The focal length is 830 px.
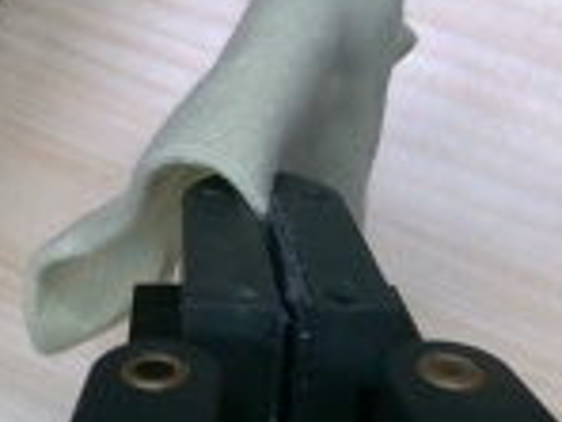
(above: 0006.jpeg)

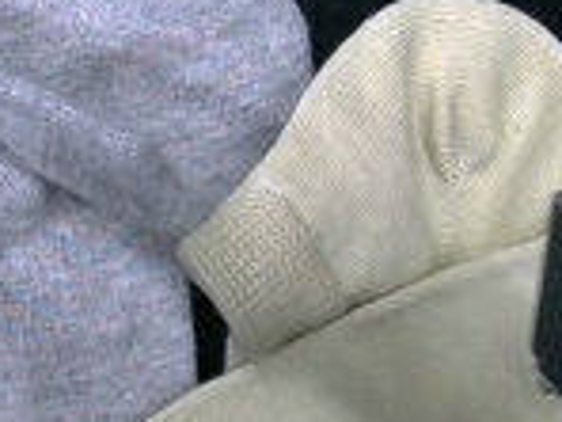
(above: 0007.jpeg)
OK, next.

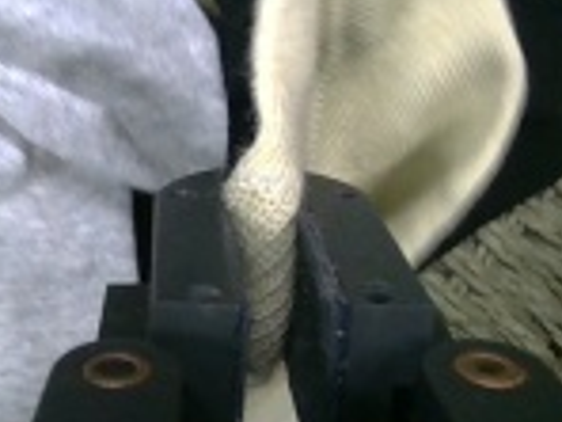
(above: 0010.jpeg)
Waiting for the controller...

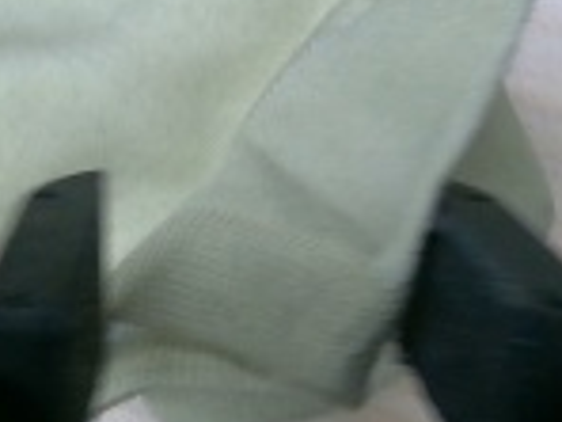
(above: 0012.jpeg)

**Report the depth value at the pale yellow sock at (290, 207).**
Roughly 10.2 centimeters.

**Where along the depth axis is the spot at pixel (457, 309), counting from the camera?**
Roughly 8.5 centimeters from the viewpoint.

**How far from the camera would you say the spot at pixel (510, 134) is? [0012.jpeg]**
Maybe 13.8 centimeters.

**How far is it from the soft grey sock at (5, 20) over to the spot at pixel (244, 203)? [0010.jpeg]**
9.0 centimeters or so.

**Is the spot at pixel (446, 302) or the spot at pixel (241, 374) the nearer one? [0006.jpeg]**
It's the spot at pixel (241, 374).

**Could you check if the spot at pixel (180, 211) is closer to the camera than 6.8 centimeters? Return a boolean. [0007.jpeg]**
false

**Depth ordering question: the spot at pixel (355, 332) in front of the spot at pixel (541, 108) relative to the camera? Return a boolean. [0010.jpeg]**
true

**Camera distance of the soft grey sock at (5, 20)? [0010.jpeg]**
I'd say 16.6 centimeters.

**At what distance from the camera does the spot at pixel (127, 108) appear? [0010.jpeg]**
Looks like 17.5 centimeters.

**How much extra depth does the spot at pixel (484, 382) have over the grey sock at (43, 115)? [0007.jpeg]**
Roughly 3.2 centimeters.

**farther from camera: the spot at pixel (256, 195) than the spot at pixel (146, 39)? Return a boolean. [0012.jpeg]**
false

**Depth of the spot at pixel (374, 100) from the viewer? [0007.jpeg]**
Its depth is about 12.6 centimeters.

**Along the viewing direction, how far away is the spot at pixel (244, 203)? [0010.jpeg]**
Its depth is about 10.4 centimeters.

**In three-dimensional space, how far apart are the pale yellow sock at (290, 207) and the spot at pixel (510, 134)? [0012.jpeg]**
Estimated: 5.2 centimeters.

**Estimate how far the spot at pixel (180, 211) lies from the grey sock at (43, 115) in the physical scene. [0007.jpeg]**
About 2.5 centimeters apart.

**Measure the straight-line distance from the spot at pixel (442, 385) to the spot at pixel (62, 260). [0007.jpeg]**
That's roughly 6.4 centimeters.

